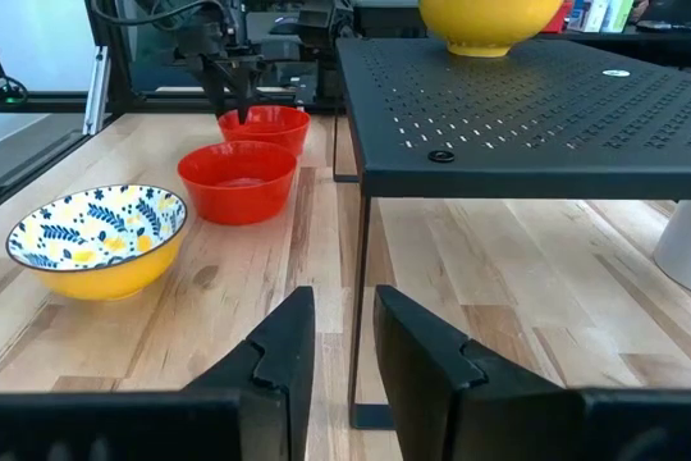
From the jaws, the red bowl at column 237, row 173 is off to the left as seen in the photo.
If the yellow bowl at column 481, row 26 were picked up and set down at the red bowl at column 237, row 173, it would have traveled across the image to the left.
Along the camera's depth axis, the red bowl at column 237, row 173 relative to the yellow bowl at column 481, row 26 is farther.
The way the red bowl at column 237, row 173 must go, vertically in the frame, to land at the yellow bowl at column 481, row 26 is up.
